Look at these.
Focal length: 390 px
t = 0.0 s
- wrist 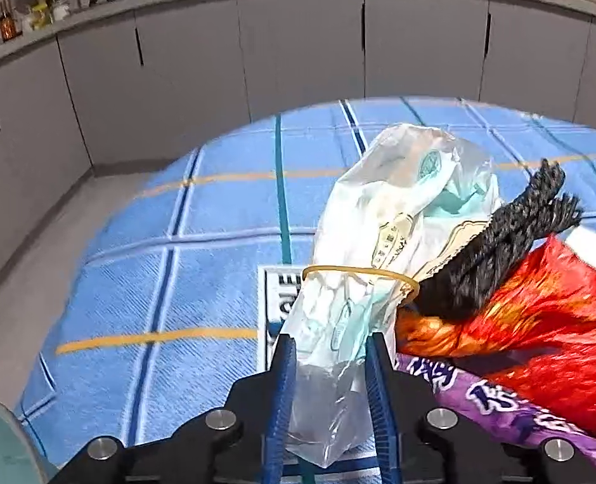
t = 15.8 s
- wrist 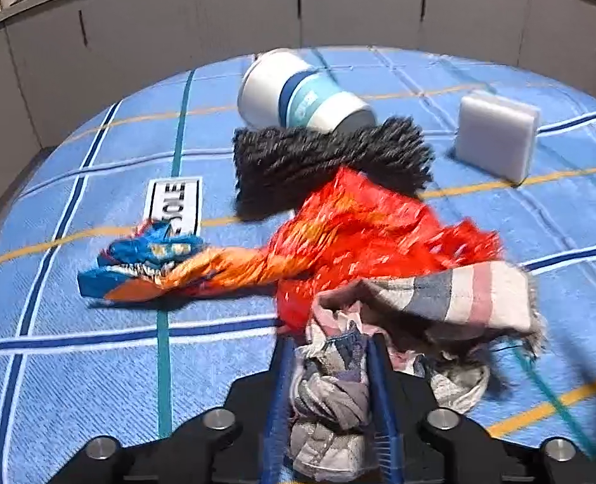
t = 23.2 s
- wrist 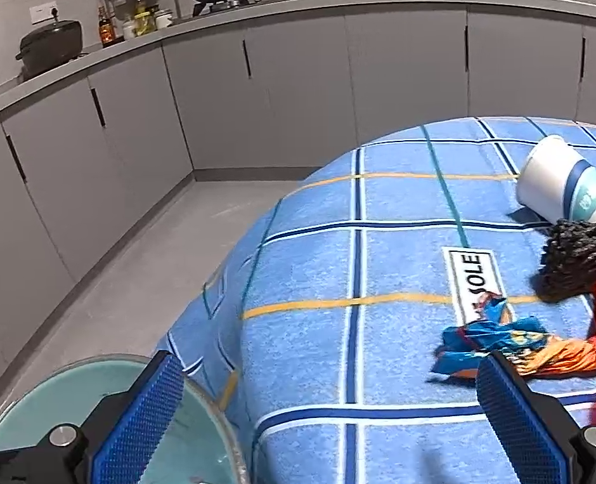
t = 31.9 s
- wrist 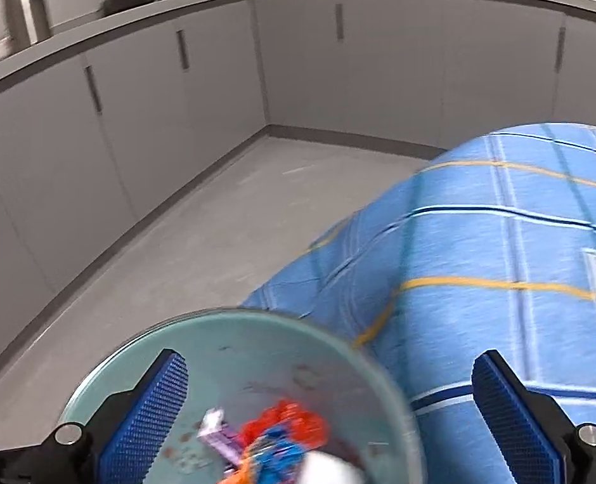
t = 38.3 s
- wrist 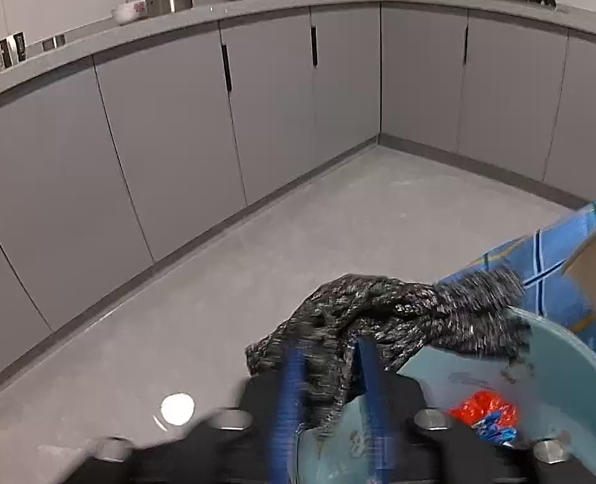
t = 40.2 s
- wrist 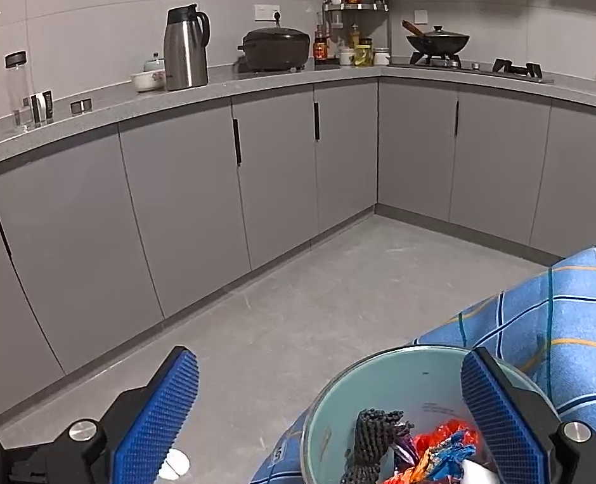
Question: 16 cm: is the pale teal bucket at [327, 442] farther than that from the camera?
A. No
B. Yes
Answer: B

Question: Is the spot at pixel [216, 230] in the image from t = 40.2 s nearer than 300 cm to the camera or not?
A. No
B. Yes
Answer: B

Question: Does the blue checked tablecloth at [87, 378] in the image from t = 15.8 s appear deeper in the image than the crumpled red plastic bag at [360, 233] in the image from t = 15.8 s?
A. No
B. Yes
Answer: A

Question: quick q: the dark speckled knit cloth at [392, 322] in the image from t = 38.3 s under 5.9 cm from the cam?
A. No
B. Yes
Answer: A

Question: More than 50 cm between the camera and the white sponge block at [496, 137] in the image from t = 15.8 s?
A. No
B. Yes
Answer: A

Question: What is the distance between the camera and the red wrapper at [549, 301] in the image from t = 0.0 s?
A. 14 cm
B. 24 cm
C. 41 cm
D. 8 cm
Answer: A

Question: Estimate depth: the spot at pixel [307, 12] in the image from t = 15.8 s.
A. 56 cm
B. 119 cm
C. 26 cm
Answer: B

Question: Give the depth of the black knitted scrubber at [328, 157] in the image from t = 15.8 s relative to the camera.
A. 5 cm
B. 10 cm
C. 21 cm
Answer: C

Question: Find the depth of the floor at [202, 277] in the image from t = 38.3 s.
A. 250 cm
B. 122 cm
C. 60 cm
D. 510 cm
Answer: B

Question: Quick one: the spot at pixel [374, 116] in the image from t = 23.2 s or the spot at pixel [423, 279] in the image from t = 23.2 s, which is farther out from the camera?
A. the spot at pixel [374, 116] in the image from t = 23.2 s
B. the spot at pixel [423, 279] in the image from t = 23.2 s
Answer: A

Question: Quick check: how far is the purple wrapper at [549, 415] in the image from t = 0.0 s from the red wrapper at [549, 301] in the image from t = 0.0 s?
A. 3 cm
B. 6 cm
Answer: B

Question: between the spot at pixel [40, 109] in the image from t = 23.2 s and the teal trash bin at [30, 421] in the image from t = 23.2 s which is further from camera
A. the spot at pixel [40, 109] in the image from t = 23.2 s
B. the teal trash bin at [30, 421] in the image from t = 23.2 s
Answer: A

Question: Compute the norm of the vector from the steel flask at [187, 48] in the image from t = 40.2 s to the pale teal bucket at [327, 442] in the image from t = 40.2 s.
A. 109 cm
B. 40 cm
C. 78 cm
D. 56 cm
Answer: A

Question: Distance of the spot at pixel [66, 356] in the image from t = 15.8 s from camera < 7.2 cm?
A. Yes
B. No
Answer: B

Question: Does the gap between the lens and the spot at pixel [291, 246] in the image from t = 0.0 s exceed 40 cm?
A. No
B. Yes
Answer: A

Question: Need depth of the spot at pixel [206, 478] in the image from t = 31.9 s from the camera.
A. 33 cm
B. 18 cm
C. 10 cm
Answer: A

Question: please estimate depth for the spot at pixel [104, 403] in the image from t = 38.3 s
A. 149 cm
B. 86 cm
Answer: B

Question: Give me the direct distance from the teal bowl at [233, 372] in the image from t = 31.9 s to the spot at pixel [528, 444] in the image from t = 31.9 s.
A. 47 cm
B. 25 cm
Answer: B

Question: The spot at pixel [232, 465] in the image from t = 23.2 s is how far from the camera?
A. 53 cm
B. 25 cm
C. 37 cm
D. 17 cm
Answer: D

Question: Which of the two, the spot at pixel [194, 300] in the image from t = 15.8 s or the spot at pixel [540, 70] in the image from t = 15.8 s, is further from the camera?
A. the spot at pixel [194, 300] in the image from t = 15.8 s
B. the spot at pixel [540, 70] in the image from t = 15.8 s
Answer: B

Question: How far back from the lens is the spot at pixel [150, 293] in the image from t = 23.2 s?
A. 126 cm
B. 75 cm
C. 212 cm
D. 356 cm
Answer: A

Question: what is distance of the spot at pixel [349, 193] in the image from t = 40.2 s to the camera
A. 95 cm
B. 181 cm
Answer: B

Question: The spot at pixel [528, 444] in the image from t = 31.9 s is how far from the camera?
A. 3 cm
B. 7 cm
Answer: B

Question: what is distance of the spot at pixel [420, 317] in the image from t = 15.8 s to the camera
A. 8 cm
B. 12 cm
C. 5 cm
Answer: B

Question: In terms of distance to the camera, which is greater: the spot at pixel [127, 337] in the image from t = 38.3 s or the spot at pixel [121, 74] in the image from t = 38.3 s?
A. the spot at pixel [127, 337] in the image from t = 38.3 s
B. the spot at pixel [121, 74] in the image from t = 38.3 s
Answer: A

